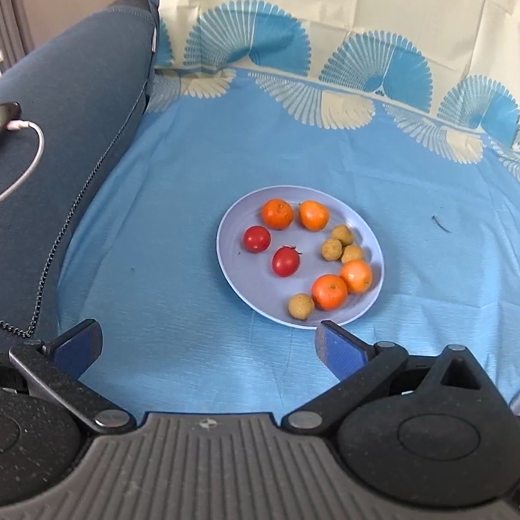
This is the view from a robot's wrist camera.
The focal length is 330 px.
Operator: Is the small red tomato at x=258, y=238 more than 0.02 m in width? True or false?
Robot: True
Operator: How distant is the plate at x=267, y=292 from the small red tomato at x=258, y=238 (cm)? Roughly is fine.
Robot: The distance is about 6 cm.
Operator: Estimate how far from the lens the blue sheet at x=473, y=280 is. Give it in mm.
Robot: It's 344 mm away.
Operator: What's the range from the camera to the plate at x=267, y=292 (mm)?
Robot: Looks like 335 mm.
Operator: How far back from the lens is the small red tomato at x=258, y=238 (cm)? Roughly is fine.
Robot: Roughly 35 cm from the viewpoint.
